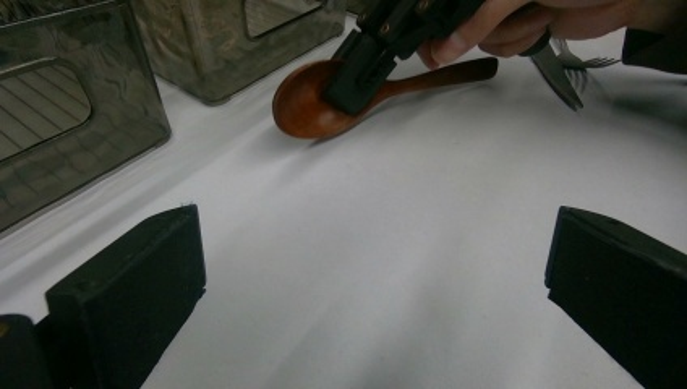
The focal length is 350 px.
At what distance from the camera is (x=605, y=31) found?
218 mm

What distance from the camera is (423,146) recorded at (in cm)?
22.0

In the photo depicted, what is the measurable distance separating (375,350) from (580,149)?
0.192 metres

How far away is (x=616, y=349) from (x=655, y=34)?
0.792 feet

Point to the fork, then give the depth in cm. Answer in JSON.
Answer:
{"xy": [587, 62], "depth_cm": 30.4}

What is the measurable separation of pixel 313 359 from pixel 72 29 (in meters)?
0.161

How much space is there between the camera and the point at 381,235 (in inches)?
6.85

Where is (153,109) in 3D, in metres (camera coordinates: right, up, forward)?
(-0.101, 0.045, 0.186)

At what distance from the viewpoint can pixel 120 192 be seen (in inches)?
7.08

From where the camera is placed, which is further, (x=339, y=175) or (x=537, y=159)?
(x=537, y=159)

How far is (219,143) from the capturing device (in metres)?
0.208

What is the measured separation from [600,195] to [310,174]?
169mm

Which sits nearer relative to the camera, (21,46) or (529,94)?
(21,46)

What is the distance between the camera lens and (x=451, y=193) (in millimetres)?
195

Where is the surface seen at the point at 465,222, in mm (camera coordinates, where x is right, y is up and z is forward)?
(64, -15, 183)

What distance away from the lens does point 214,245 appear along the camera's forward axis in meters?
0.164

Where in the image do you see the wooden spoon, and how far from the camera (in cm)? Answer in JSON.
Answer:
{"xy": [308, 102], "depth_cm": 20.7}

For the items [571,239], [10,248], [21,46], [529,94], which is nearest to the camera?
[571,239]

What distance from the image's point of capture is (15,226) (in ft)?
0.517
